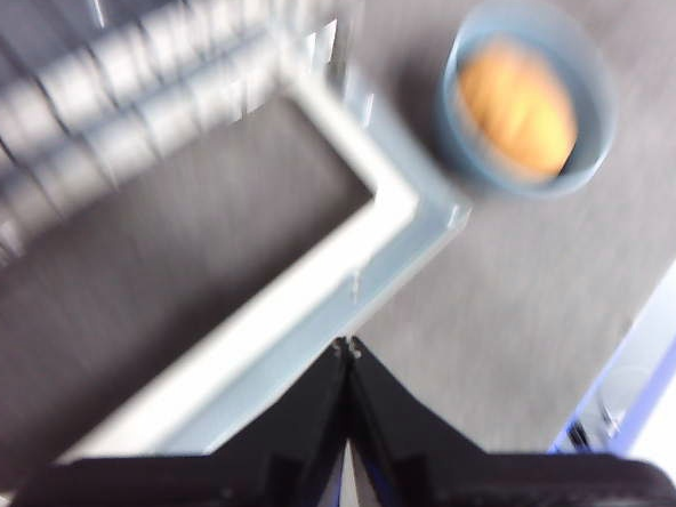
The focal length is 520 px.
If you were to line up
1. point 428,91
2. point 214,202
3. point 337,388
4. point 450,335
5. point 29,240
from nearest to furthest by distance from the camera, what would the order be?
1. point 337,388
2. point 29,240
3. point 214,202
4. point 450,335
5. point 428,91

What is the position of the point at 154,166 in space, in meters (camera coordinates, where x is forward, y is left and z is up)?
(0.307, 0.108, 0.051)

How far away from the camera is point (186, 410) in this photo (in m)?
0.238

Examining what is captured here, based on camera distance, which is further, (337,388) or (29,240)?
(29,240)

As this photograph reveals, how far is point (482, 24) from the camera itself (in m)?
0.342

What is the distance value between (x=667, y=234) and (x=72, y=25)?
0.437 m

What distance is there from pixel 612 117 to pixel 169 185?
0.355 metres

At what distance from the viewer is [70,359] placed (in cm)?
26.9

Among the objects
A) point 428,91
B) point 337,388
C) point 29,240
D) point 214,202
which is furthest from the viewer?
point 428,91

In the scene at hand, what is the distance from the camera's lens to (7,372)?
260 millimetres

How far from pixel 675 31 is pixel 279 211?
429 mm

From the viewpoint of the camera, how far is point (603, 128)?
1.110ft

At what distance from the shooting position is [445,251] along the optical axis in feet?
1.143

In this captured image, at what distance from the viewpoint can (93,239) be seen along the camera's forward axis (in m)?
0.287

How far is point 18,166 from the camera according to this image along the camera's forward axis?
9.93 inches

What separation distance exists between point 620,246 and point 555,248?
60mm

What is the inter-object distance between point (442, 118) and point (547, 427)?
210 mm

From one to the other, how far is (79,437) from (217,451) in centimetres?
22.3

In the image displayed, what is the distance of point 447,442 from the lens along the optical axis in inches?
3.19

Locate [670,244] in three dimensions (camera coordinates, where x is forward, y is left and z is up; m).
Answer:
(0.407, -0.263, 0.007)

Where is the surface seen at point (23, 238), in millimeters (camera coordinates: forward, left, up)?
(277, 165, 8)

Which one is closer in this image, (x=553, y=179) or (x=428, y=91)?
(x=553, y=179)
